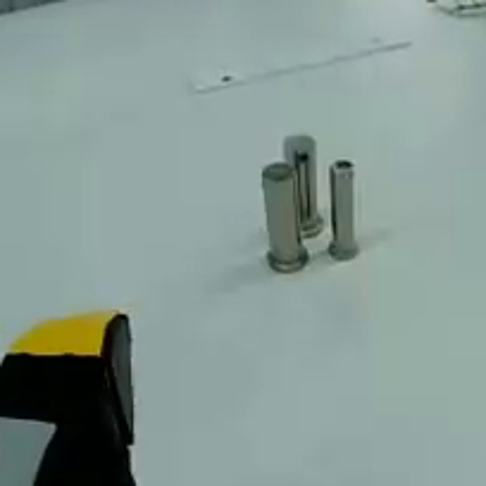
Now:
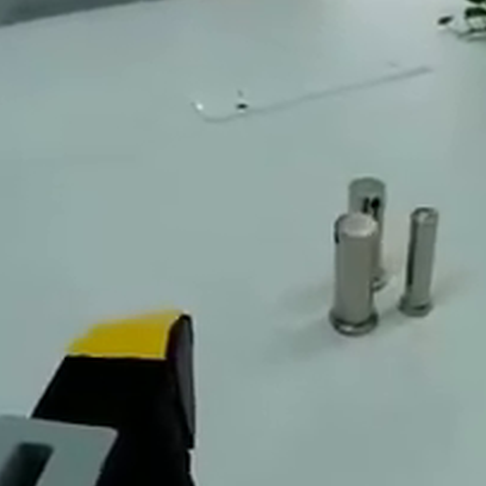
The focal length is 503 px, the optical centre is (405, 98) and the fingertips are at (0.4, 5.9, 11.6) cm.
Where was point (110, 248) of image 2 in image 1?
[97, 208]
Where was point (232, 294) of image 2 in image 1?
[190, 239]
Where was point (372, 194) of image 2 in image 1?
[302, 149]
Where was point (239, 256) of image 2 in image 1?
[201, 208]
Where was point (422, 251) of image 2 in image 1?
[343, 200]
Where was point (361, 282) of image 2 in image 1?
[288, 225]
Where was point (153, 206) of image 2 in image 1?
[137, 169]
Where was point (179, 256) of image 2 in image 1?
[159, 219]
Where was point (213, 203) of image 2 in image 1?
[187, 165]
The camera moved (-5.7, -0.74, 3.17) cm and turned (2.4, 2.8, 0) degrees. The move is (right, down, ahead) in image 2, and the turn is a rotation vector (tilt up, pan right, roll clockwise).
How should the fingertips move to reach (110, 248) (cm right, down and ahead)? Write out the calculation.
Match in image 1: (97, 208)
Lens distortion: too large to triangulate
Estimated depth ~ 26.5 cm
Right of the camera ~ -18.4 cm
Down from the camera ~ 9.4 cm
From the fingertips = (right, down, depth) - fingertips = (-18.4, 9.4, 26.5) - (0.4, 5.9, 11.6) = (-18.8, 3.5, 14.9) cm
Would closing now pinch that exact spot? no
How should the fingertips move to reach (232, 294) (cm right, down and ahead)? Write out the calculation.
Match in image 1: (190, 239)
Lens distortion: too large to triangulate
Estimated depth ~ 25.2 cm
Right of the camera ~ -9.6 cm
Down from the camera ~ 10.8 cm
From the fingertips = (right, down, depth) - fingertips = (-9.6, 10.8, 25.2) - (0.4, 5.9, 11.6) = (-10.0, 4.9, 13.6) cm
Would closing now pinch that exact spot? no
